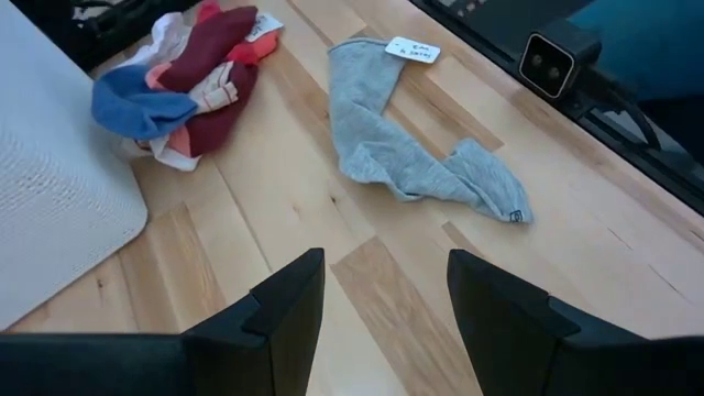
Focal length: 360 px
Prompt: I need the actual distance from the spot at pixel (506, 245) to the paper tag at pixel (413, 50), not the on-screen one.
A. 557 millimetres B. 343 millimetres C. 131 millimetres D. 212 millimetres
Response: D. 212 millimetres

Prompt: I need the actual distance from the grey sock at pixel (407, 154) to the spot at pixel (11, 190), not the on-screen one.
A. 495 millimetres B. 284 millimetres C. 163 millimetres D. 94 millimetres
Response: B. 284 millimetres

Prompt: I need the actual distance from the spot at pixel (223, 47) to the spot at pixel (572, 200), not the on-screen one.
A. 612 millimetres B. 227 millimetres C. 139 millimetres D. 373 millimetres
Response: D. 373 millimetres

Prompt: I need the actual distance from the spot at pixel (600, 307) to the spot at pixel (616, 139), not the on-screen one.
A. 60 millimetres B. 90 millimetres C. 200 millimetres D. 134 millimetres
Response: D. 134 millimetres

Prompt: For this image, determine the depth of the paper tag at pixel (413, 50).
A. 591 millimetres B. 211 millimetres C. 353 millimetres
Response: C. 353 millimetres

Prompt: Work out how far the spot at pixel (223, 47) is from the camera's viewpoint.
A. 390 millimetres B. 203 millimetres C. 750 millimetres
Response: A. 390 millimetres

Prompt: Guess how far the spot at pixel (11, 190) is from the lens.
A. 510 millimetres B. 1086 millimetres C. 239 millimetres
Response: C. 239 millimetres

